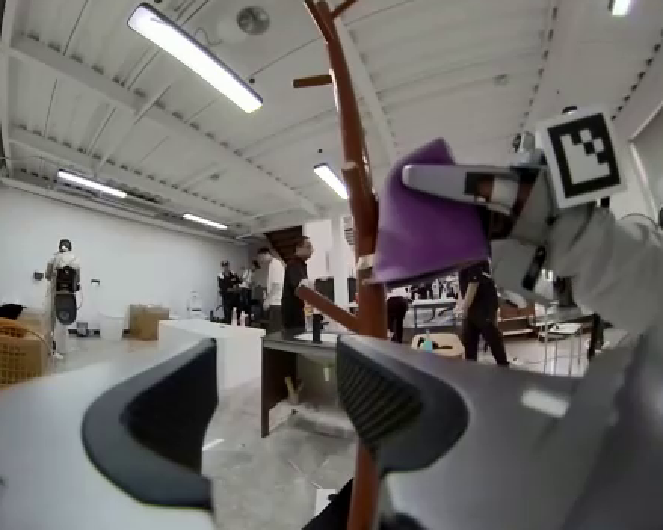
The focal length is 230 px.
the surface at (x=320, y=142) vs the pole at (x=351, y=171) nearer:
pole at (x=351, y=171)
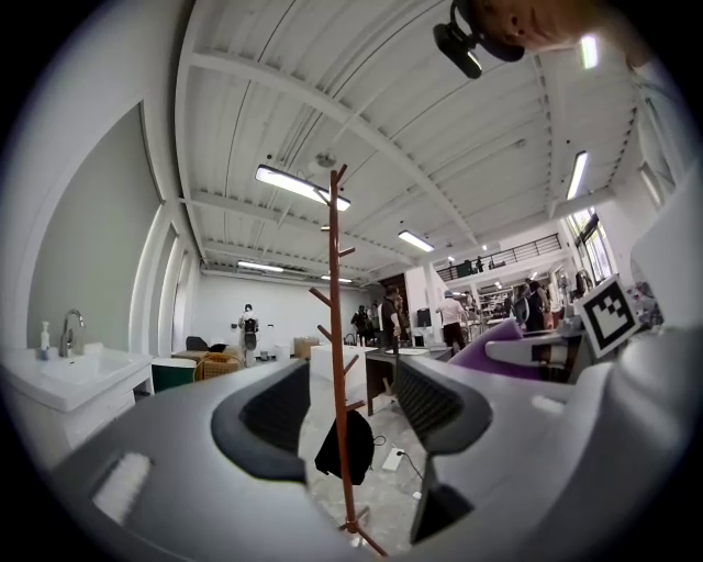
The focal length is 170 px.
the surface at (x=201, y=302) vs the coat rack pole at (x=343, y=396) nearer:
coat rack pole at (x=343, y=396)
